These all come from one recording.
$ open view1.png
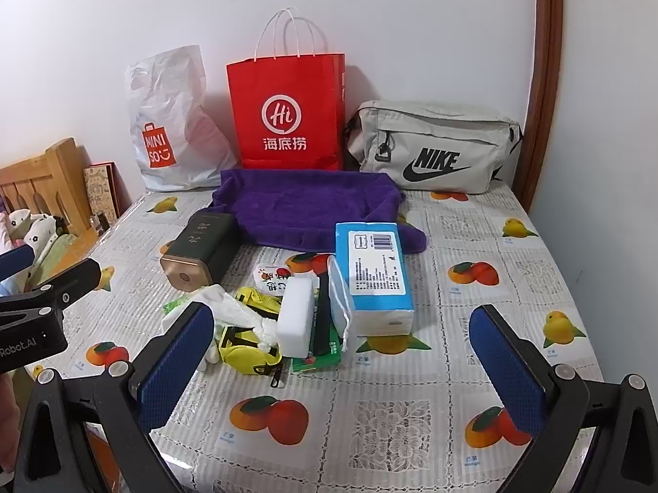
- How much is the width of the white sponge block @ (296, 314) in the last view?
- Roughly 4 cm
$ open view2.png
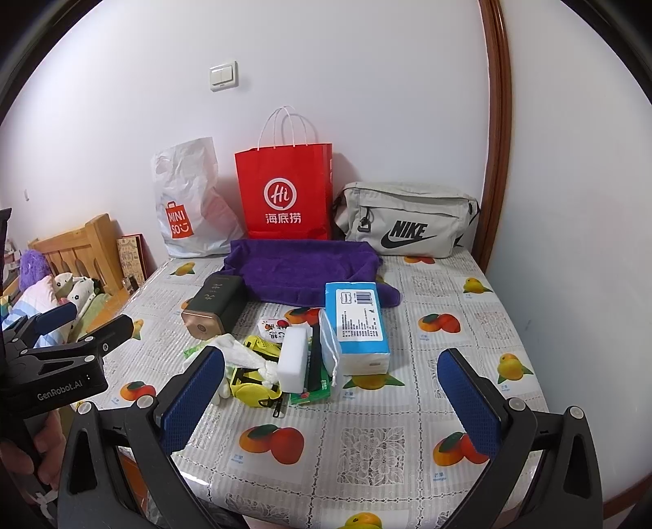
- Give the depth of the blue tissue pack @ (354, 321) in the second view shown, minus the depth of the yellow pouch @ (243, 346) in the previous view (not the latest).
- 7 cm
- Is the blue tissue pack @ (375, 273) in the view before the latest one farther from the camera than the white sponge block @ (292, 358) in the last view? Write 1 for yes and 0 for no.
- 1
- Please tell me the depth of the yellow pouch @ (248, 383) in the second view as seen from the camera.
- Roughly 31 cm
